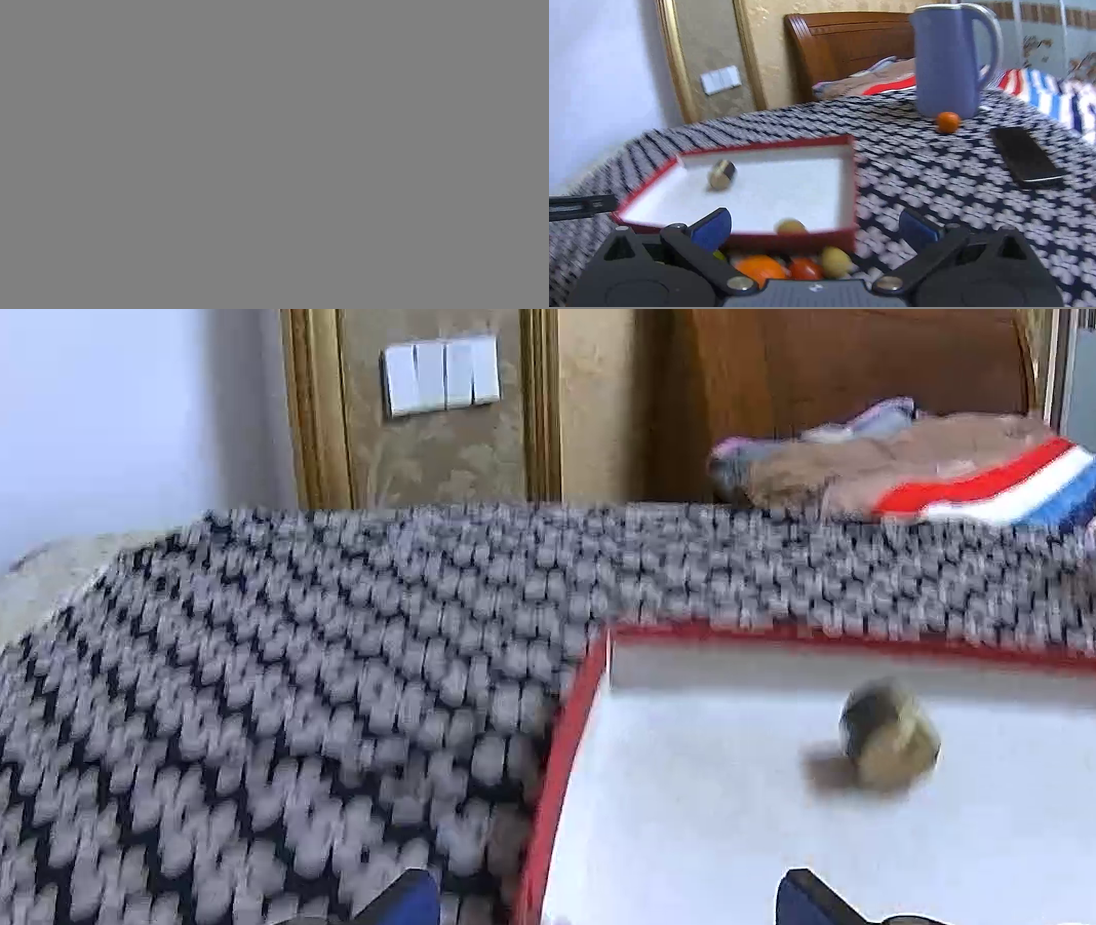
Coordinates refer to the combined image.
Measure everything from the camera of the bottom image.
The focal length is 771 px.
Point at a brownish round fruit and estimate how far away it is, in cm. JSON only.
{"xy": [890, 733], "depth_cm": 29.4}
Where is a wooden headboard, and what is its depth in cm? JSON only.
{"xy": [823, 344], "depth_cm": 141.4}
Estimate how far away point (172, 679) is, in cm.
39.7
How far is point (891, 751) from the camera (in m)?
0.293
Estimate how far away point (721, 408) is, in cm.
122.6
